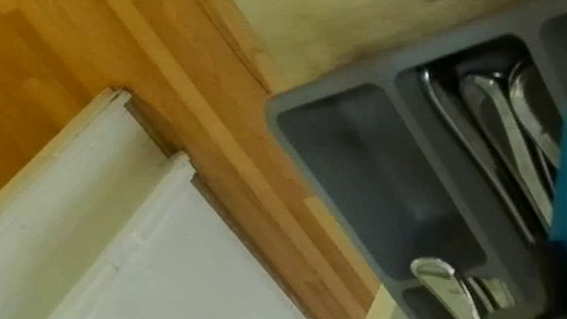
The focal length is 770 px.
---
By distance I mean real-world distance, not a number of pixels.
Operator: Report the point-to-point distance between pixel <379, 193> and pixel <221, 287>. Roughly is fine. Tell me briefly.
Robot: It's about 60 inches.
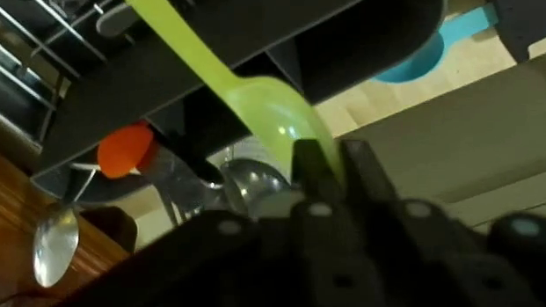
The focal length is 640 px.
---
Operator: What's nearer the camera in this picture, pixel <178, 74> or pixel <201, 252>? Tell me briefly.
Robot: Should be pixel <201, 252>.
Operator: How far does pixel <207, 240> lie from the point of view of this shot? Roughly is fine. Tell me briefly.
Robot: Estimated at 5 inches.
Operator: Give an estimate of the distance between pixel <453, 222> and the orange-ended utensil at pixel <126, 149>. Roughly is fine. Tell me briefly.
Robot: Just about 11 inches.
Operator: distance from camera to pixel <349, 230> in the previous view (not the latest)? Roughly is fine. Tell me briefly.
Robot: Roughly 15 inches from the viewpoint.
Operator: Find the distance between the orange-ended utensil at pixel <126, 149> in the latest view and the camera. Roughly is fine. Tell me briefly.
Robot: Looks like 15 inches.
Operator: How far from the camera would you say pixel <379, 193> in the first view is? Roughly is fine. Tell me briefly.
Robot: Maybe 16 inches.
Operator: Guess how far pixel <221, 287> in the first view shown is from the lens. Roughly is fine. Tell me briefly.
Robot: Its depth is about 74 inches.
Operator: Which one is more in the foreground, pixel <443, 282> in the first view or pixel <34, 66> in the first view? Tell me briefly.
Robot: Pixel <443, 282> in the first view is closer.
